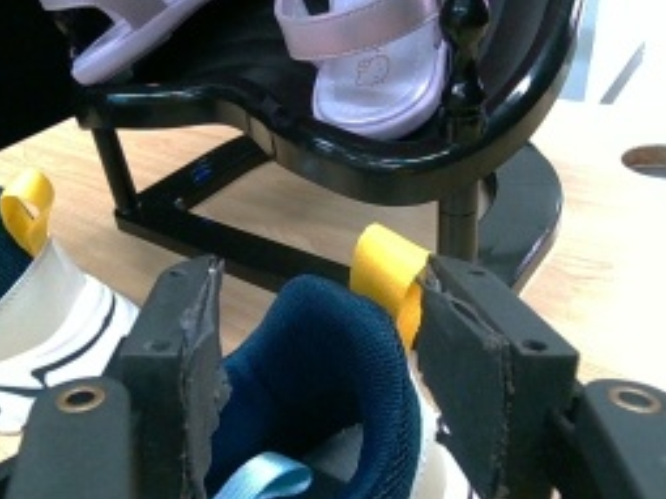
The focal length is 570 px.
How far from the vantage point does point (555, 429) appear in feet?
0.250

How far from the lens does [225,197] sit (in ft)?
1.373

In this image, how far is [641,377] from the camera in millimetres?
253

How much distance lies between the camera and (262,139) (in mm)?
257

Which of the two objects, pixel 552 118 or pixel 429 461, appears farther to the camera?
pixel 552 118

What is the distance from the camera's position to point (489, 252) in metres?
0.314

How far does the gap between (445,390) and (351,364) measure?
0.054 m

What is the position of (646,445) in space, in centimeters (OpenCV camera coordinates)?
(3.3, 2.1, 6.3)

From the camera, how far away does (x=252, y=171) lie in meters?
0.448

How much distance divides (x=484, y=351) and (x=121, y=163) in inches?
13.51

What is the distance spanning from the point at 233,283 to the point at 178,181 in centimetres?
12.9

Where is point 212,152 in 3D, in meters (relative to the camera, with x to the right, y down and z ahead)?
(-0.098, -0.078, 0.457)

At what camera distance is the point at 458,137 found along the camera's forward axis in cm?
21.1

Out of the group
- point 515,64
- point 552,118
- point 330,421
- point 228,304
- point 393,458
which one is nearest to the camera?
point 393,458

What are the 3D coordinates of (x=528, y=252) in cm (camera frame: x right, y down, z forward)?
(10.2, 0.2, 31.1)

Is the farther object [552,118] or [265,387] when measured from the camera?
[552,118]

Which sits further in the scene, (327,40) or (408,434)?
(327,40)

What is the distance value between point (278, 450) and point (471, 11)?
15.5cm

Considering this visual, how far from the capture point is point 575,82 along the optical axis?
1.653 m

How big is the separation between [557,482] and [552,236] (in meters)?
0.274

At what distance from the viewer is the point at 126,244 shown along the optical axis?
378 mm

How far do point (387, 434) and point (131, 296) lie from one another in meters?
0.236

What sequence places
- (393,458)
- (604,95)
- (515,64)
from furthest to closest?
(604,95) > (515,64) > (393,458)
